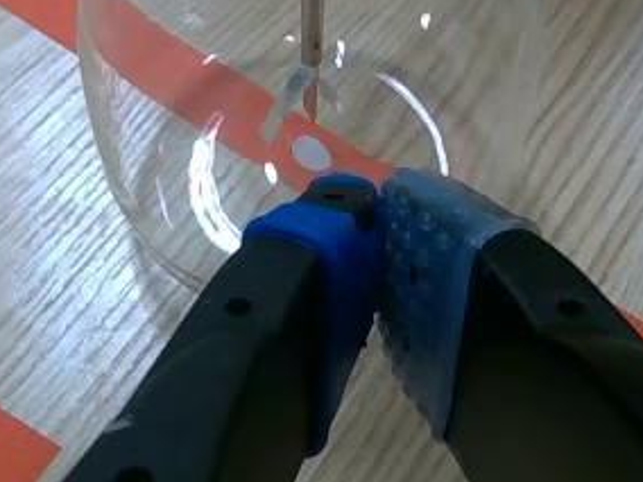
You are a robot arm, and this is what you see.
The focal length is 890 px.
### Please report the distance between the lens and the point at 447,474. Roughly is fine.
192 millimetres.

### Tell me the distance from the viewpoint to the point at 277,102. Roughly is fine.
146 millimetres.

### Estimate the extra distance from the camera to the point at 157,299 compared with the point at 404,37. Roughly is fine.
63 millimetres.

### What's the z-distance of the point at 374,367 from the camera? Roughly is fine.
201 millimetres.

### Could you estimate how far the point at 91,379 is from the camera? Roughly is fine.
198 millimetres.

